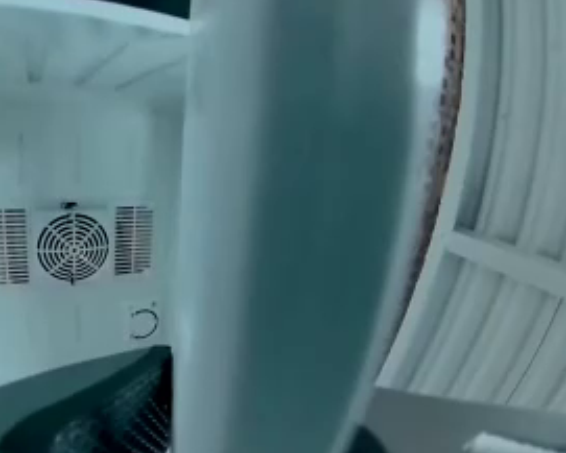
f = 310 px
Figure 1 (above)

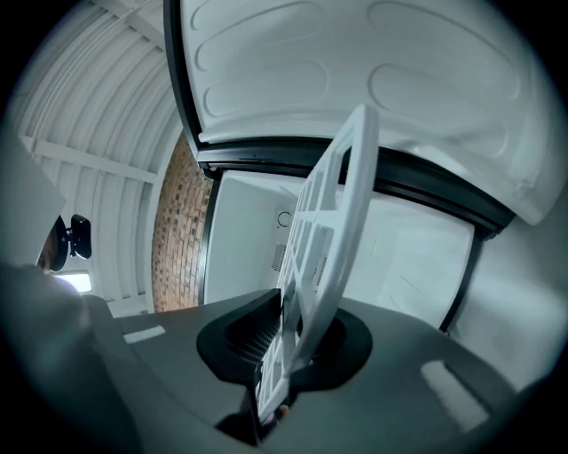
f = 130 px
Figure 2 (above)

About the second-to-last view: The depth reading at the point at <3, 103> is 196 mm.
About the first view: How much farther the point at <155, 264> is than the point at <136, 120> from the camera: 73 mm.
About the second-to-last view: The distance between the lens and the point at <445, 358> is 1839 mm.
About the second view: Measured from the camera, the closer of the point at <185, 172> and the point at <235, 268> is the point at <235, 268>.
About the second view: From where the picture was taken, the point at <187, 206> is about 789 mm away.
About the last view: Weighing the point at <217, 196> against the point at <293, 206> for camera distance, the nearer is the point at <217, 196>.
